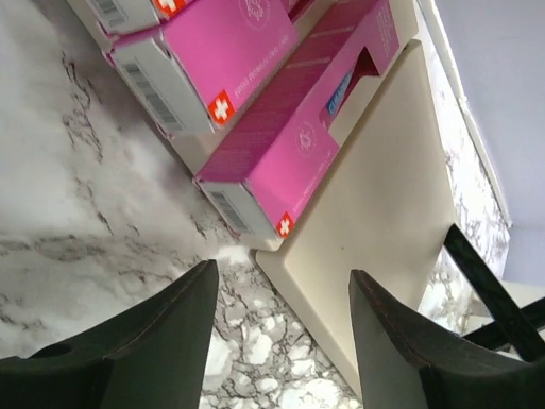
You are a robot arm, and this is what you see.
Taking depth into account, what's the distance between the surface at column 196, row 16 and the surface at column 90, row 43?
a) 6.2 centimeters
b) 2.8 centimeters
c) 13.6 centimeters

a) 6.2 centimeters

Please report the distance between the lens and the surface at column 47, row 17.
a) 75.8 centimeters
b) 35.0 centimeters
c) 7.5 centimeters
d) 16.2 centimeters

d) 16.2 centimeters

In terms of depth, which comes first from the camera: the surface at column 24, row 354 or the surface at column 374, row 84?
a) the surface at column 374, row 84
b) the surface at column 24, row 354

b) the surface at column 24, row 354

Measured from the camera, is the surface at column 196, row 16 farther than the surface at column 90, row 43?
a) Yes
b) No

b) No

